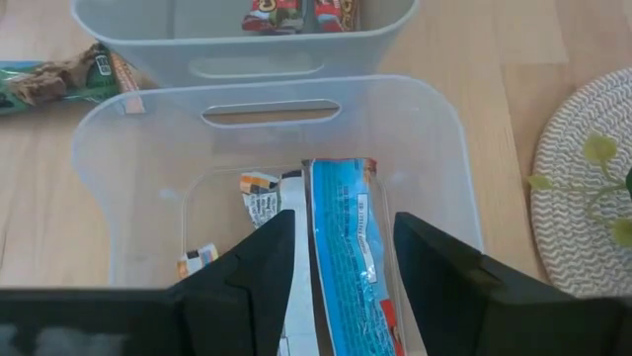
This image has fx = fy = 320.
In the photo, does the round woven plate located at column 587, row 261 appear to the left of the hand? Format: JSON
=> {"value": false}
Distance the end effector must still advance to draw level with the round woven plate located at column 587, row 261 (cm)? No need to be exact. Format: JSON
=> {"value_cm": 5}
